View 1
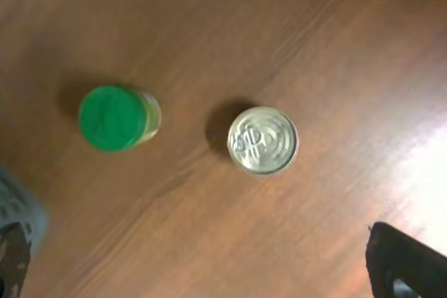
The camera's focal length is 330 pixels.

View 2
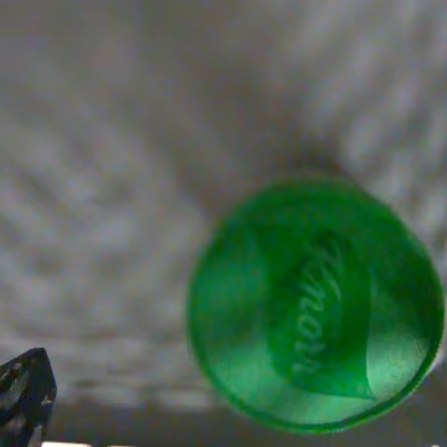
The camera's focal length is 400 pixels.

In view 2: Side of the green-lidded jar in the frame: right.
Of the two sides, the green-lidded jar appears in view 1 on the left.
